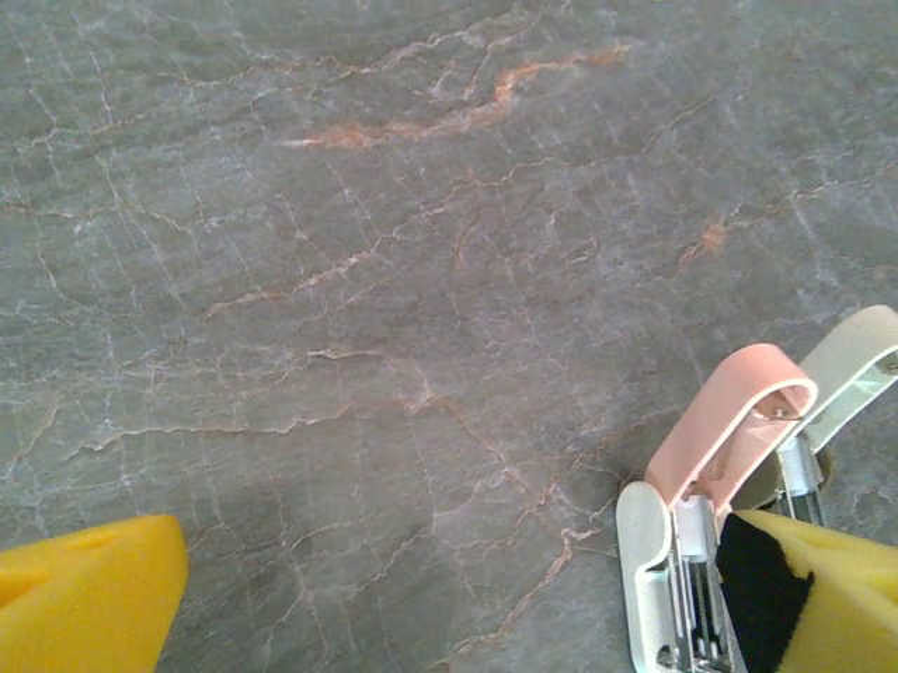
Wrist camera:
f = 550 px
sideways offset of the pink-lidded stapler located at x=730, y=429 from fingertips (millimetres; positive means left): -76
the pink-lidded stapler located at x=730, y=429 distance along gripper axis (millimetres): 55
